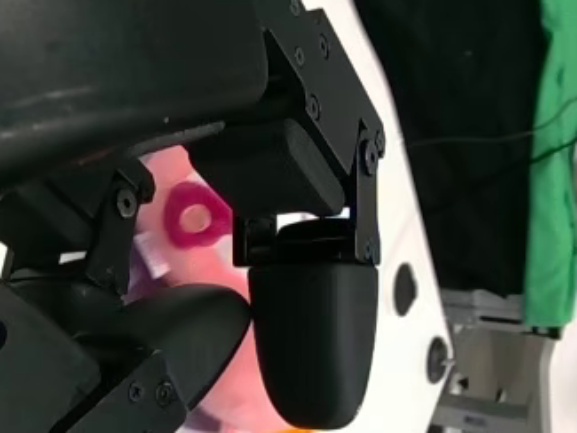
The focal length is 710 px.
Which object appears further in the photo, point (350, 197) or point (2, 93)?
point (350, 197)

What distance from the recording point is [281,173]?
127mm

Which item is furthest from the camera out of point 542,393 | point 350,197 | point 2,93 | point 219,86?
point 542,393

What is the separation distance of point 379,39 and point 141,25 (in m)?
0.900

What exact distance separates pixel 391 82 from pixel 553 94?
0.681 feet

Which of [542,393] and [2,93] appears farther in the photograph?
[542,393]

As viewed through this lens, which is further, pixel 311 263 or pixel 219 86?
pixel 311 263

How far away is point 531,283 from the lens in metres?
1.058

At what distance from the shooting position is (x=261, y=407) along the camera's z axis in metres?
0.379

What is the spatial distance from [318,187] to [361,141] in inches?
0.82

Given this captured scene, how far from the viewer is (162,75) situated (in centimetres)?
7.8

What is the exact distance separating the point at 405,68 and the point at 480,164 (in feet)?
0.562

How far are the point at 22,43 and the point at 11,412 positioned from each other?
0.048 meters

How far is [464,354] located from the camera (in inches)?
126.27

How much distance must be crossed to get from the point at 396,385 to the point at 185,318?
660mm

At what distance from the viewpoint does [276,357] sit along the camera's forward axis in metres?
0.139

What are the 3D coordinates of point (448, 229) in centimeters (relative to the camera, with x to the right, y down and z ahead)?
(24.2, 2.2, 107.6)

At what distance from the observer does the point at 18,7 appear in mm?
62

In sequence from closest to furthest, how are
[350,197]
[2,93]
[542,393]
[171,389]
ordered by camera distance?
[2,93]
[171,389]
[350,197]
[542,393]

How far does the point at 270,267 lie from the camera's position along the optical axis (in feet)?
0.458

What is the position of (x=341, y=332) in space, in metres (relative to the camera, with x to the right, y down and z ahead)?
(0.010, 0.023, 0.135)

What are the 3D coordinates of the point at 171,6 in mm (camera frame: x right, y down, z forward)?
(-13, -23, 80)

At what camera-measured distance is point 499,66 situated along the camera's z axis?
3.004ft
